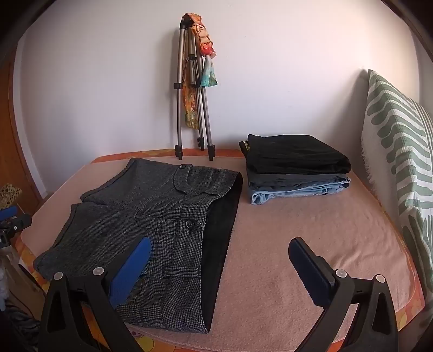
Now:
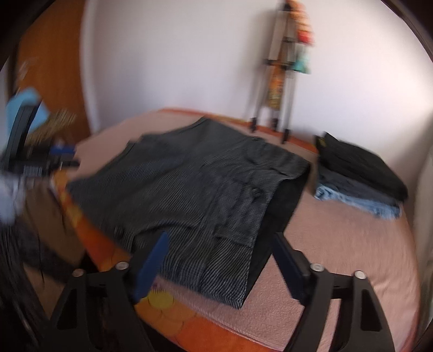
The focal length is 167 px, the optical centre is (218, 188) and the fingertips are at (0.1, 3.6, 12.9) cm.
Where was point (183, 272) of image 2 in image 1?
[146, 317]
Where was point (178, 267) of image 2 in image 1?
[140, 313]
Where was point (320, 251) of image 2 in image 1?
[271, 255]
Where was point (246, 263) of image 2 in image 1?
[197, 293]
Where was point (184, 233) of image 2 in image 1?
[138, 282]
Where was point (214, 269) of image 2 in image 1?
[170, 307]
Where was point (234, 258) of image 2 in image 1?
[185, 292]
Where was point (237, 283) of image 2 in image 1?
[192, 313]
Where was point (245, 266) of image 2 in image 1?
[197, 296]
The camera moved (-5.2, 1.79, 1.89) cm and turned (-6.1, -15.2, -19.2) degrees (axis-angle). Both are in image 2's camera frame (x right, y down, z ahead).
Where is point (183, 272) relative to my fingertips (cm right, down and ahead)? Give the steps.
Match in image 1: (146, 317)
Lens distortion: too large to triangulate
Estimated depth ≈ 17.5 cm
Right of the camera ≈ -4.0 cm
Down from the camera ≈ 9.9 cm
Offset = (right, down, depth) - fingertips = (-4.0, 9.9, 17.5) - (0.1, 3.6, 12.9) = (-4.1, 6.3, 4.6) cm
If I closed now, would that point be between the fingertips? no
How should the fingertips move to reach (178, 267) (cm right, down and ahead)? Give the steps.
Match in image 1: (140, 313)
Lens distortion: too large to triangulate
Estimated depth ≈ 17.7 cm
Right of the camera ≈ -4.7 cm
Down from the camera ≈ 9.3 cm
Offset = (right, down, depth) - fingertips = (-4.7, 9.3, 17.7) - (0.1, 3.6, 12.9) = (-4.8, 5.7, 4.8) cm
If I closed now, would that point be between the fingertips? no
